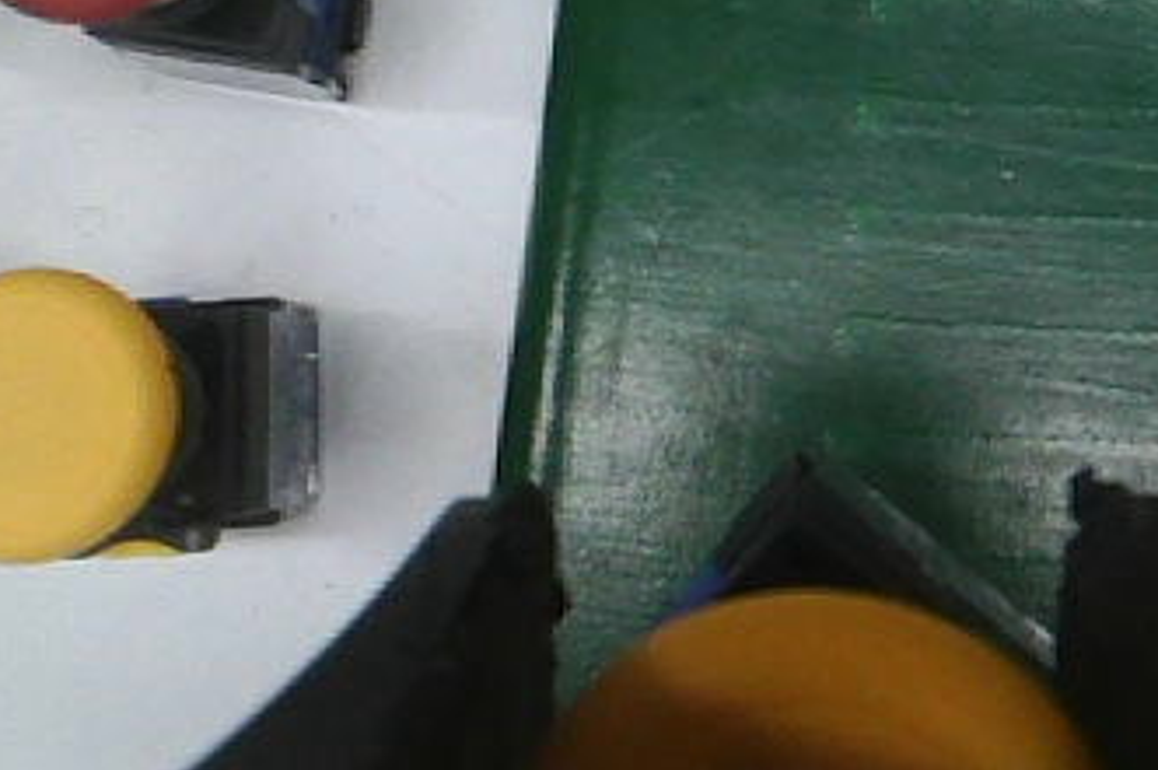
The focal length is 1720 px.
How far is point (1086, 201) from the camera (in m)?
0.228
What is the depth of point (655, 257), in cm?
23.0
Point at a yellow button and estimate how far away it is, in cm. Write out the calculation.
Position in the image: (36, 393)
Edges: (33, 271), (33, 558)
Size in pixels = 558 − 271 = 287 px
Actual size ≈ 3.7 cm
Depth = focal length × actual size ÷ size in pixels = 1720 × 3.7 ÷ 287 = 22.2 cm
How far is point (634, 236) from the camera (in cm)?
23.0
